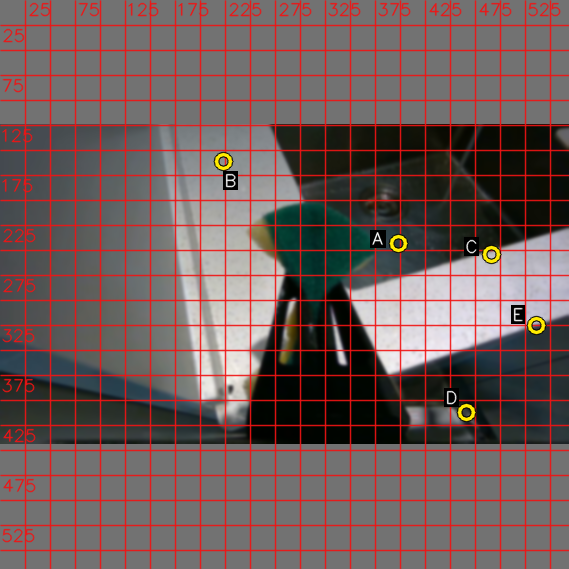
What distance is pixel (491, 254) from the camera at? 345 millimeters
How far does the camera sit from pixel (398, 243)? 614 millimeters
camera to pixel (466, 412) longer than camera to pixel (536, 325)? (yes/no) yes
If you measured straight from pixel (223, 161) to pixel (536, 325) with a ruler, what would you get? 415 millimeters
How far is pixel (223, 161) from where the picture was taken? 385 millimeters
